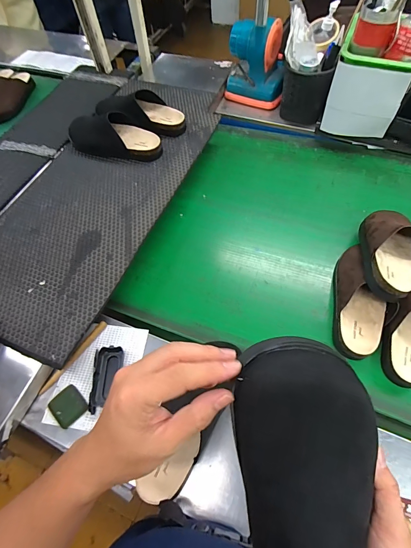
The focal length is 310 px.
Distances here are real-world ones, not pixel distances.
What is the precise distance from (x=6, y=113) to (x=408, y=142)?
128.2 centimetres

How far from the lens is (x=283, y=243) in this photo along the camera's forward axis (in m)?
0.791

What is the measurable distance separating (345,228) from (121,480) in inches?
29.46

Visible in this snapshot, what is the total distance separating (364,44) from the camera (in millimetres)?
732

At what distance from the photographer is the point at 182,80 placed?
112.3cm

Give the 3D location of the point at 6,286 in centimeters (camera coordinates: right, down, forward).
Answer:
(-43.5, 2.8, 68.4)

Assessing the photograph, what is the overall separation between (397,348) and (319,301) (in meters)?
0.169

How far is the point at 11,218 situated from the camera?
781mm

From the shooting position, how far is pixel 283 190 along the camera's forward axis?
2.900ft

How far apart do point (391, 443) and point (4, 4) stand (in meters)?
2.260

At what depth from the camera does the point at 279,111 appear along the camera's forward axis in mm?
1020

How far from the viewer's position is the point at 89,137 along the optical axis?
0.888m

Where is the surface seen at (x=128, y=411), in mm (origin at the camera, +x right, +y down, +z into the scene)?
(-52, 93, 212)

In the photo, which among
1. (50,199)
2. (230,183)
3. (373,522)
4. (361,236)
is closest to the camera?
(373,522)

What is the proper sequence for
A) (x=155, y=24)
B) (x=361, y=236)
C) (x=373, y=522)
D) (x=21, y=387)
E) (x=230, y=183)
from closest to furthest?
(x=373, y=522)
(x=21, y=387)
(x=361, y=236)
(x=230, y=183)
(x=155, y=24)

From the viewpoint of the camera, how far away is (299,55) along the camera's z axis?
0.889m

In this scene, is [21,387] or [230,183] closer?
[21,387]

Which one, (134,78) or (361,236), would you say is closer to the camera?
(361,236)

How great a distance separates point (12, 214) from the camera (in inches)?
31.06

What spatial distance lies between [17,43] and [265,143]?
1429 millimetres

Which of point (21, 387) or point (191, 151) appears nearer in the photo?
point (21, 387)

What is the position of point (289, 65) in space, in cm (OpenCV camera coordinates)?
(23.5, -58.5, 87.9)

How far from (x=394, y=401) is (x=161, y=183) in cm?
71.6
